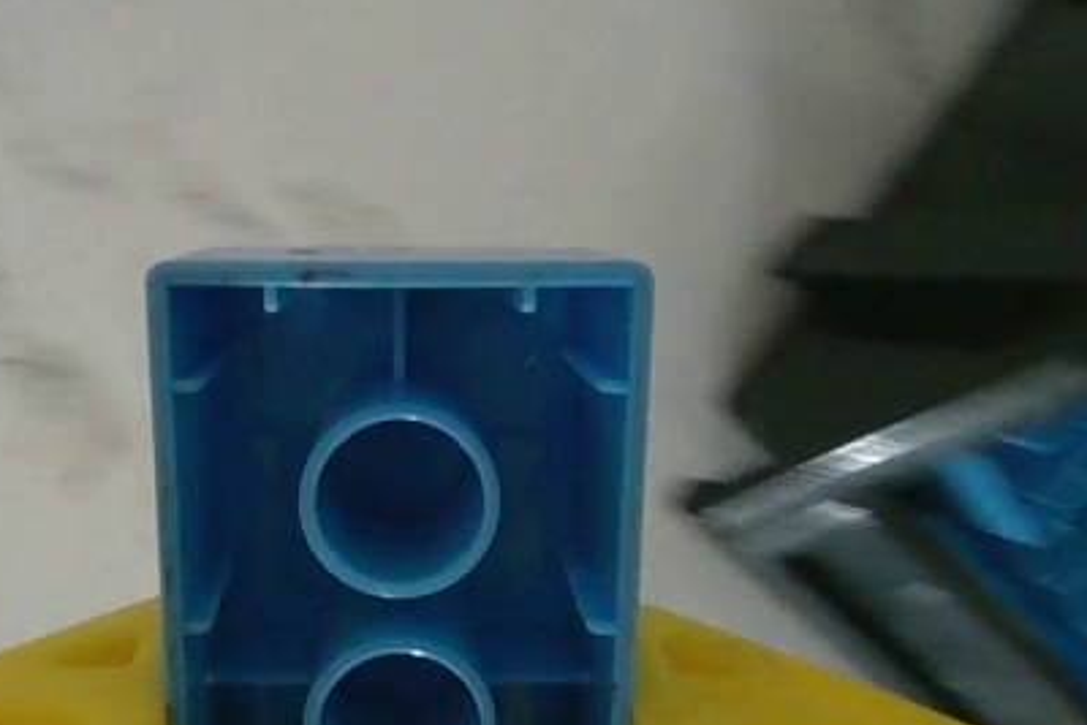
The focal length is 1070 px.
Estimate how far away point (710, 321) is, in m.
0.204
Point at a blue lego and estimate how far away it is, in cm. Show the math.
Pixel: (398, 430)
Opposite edges: (167, 617), (634, 617)
Size in the image = 634 - 167 = 467 px
True size ≈ 3.0 cm
Depth = focal length × true size / size in the image = 1070 × 3.0 / 467 = 6.9 cm
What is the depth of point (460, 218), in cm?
18.7
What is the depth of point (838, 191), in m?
0.211
